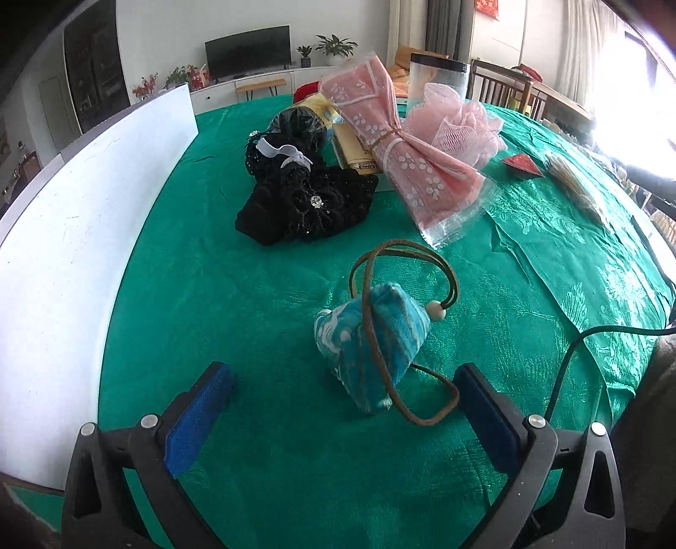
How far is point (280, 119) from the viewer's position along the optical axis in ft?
0.651

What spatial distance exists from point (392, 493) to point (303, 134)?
26.6 centimetres

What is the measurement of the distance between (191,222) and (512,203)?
284 mm

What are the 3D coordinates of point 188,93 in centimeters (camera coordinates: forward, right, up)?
(26.5, -24.0, 30.8)

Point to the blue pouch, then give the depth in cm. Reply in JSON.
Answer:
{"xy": [372, 342], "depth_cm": 7.3}

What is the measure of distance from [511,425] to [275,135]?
224 millimetres

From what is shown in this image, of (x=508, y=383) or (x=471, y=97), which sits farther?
(x=471, y=97)

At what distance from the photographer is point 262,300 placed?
13.3 cm

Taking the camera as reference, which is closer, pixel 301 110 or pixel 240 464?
pixel 240 464

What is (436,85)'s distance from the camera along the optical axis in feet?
0.534

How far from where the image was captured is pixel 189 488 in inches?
2.91

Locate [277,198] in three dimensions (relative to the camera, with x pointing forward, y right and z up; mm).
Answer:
(145, -38, 54)

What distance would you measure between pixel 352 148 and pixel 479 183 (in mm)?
101

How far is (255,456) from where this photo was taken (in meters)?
0.087

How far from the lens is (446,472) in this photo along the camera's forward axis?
8.2 centimetres

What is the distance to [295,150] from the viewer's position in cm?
16.2

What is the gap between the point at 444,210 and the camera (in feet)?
0.487

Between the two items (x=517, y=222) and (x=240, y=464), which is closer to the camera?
(x=240, y=464)
